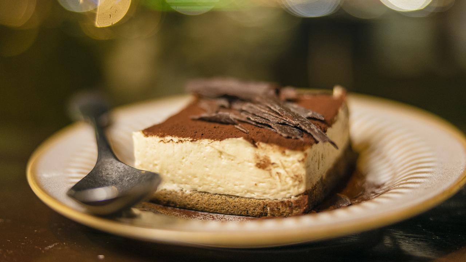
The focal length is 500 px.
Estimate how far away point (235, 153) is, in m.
0.191
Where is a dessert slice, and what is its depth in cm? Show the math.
Location: (248, 149)
Opposite edges: (136, 159), (349, 142)
Apparent size = sqrt((349 - 136)^2 + (159 - 142)^2) = 214 px
Real size: about 8.5 cm
Distance = focal length * real size / apparent size = 500 * 8.5 / 214 = 19.9 cm
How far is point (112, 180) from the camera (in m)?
0.190
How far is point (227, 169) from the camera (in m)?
0.195
